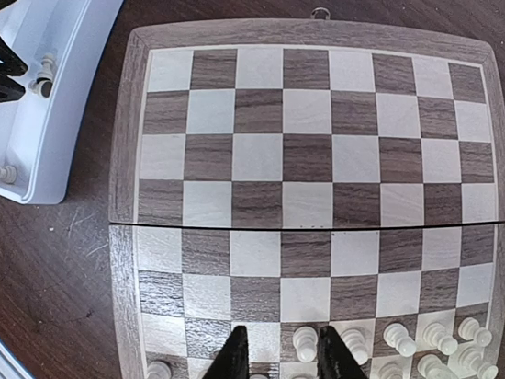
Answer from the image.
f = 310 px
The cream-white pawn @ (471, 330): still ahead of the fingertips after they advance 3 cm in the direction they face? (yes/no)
Yes.

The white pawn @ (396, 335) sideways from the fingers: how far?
Right 7.2 cm.

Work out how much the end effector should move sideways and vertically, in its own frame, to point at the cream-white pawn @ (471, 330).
Right 13.2 cm, down 8.0 cm.

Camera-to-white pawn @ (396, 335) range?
Around 16.9 cm.

